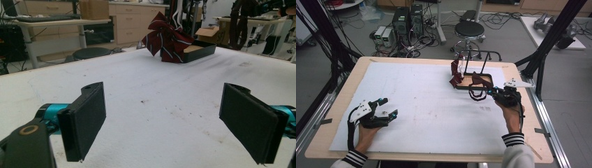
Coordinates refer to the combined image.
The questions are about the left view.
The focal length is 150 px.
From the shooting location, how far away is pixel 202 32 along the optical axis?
86.56 inches

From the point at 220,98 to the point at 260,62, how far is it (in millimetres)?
302

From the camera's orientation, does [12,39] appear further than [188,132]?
Yes

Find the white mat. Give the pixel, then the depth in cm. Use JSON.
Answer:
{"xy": [157, 91], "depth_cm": 27.1}

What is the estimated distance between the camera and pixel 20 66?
1.971 m

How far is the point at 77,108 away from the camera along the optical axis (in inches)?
2.64

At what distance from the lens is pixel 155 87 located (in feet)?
0.935

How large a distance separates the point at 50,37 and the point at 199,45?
6.478 ft

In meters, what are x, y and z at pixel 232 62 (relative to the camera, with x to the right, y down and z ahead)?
(0.246, -0.062, 0.438)

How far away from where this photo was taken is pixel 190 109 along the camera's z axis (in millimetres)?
226

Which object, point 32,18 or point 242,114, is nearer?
point 242,114

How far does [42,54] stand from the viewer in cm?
158.5

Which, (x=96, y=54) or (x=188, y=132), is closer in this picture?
(x=188, y=132)

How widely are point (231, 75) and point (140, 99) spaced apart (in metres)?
0.233

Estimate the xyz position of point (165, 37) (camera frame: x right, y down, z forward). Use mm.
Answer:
(45, -122, 402)

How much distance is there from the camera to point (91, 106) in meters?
0.080

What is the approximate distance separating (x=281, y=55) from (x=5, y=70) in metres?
3.998

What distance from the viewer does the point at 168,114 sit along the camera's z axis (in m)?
0.212
